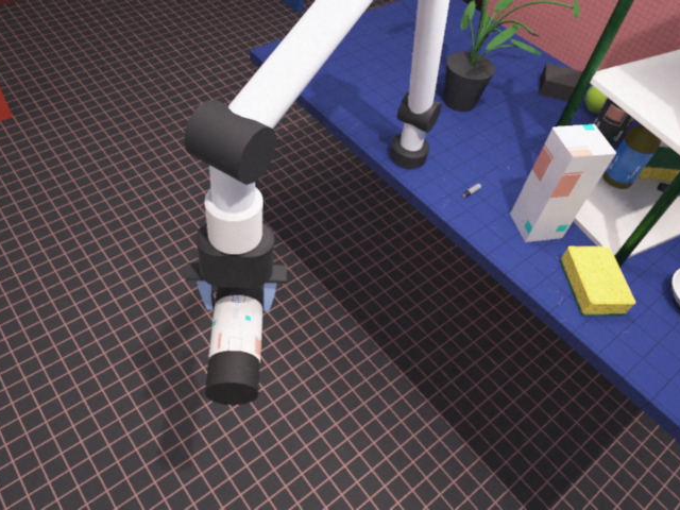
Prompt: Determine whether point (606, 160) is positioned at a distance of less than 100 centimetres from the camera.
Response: yep

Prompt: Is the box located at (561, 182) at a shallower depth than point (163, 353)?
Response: yep

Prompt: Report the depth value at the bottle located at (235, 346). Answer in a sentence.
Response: It's roughly 62.7 centimetres from the lens.

